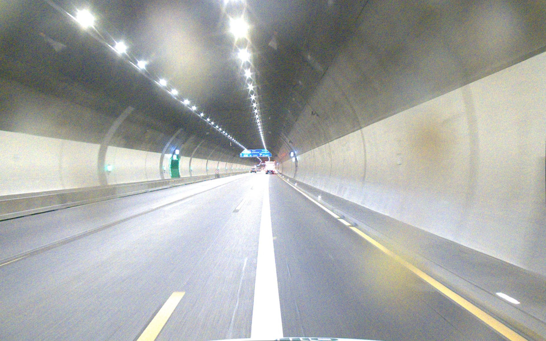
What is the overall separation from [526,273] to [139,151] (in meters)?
42.3

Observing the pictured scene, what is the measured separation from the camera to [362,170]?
774 inches

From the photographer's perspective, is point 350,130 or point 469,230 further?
point 350,130

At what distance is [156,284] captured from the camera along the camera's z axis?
5894mm

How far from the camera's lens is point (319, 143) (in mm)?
33383

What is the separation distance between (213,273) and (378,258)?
3001mm

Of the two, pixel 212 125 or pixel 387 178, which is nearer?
pixel 387 178

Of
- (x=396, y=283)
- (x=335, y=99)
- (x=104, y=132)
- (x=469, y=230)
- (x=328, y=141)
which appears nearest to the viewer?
(x=396, y=283)

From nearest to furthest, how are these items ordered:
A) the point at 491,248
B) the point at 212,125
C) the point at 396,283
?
1. the point at 396,283
2. the point at 491,248
3. the point at 212,125

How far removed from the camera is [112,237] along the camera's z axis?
988cm

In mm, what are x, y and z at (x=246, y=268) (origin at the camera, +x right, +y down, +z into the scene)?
(-475, 1453, 6966)

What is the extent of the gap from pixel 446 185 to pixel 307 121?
23.3m

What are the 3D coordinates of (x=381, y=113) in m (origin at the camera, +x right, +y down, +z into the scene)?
(3.50, -1.73, 15.47)

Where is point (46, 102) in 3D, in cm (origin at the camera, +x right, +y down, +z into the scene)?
(-1208, -328, 2405)

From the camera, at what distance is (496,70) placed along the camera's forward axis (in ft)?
25.5

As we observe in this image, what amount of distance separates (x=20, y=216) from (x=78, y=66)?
40.7 ft

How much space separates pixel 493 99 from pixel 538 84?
55.1 inches

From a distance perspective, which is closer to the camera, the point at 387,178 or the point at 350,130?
the point at 387,178

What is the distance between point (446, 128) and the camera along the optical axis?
1041 cm

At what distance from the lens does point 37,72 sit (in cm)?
2131

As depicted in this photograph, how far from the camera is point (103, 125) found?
3317 cm

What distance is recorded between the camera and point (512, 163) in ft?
25.2

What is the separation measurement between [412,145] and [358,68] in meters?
3.48
